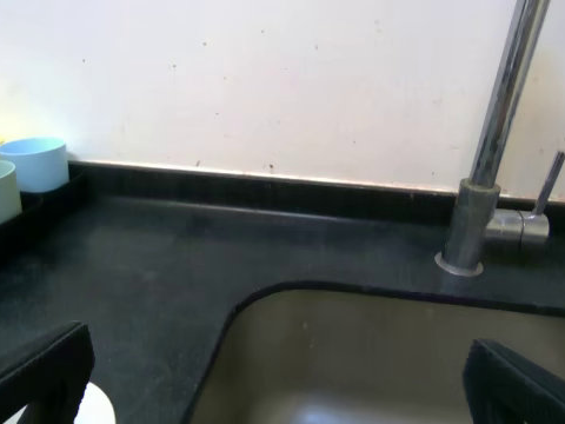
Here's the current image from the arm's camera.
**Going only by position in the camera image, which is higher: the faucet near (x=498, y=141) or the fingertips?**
the faucet near (x=498, y=141)

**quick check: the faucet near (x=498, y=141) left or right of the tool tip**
right

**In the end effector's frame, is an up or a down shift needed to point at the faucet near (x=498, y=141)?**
down

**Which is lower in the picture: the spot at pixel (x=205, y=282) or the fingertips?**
the fingertips

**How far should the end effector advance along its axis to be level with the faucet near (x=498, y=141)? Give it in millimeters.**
266

